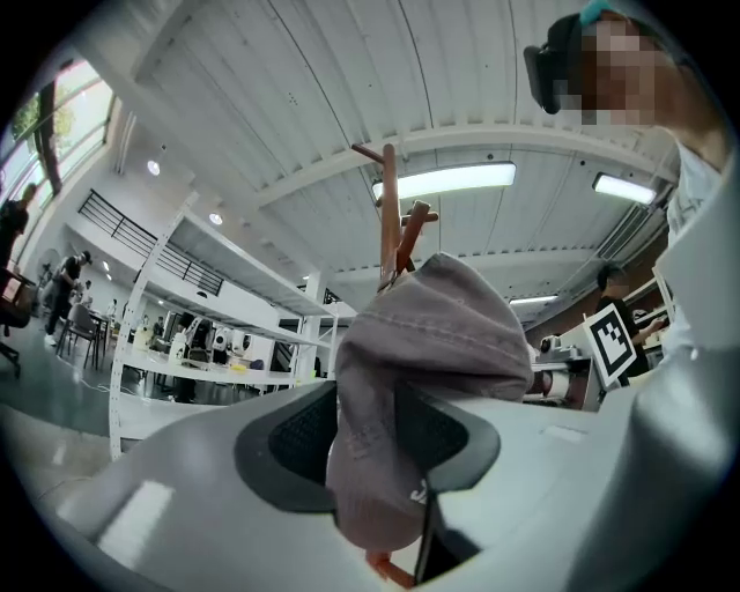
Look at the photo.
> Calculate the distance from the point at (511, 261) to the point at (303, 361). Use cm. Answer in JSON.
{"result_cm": 355.0}
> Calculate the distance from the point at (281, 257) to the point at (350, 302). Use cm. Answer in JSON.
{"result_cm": 257.5}
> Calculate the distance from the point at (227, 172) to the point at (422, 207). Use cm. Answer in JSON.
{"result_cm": 238.4}
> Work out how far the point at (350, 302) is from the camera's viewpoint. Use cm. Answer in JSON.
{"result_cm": 414.0}
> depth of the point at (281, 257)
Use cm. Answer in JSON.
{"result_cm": 476.2}
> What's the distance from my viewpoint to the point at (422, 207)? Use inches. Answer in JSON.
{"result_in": 6.6}
